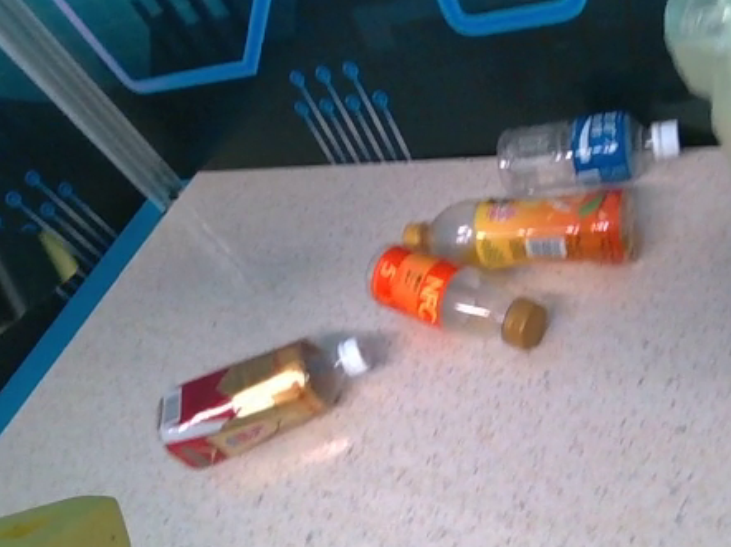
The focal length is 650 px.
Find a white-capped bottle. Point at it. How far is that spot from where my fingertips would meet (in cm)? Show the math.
Where the fingertips would meet: pixel (445, 527), depth: about 9.3 cm
White-capped bottle: pixel (604, 149), depth: about 56.1 cm
Forward = object depth - fingertip depth = 56.1 - 9.3 = 46.8 cm
Right of the fingertips: about 14.5 cm
Down from the fingertips: about -15.5 cm
Straight-line distance = sqrt(forward^2 + right^2 + down^2) = sqrt(46.8^2 + 14.5^2 + (-15.5)^2) = 51.4 cm
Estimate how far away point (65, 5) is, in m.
0.744
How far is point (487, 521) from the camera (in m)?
0.450
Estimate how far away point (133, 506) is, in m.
0.580
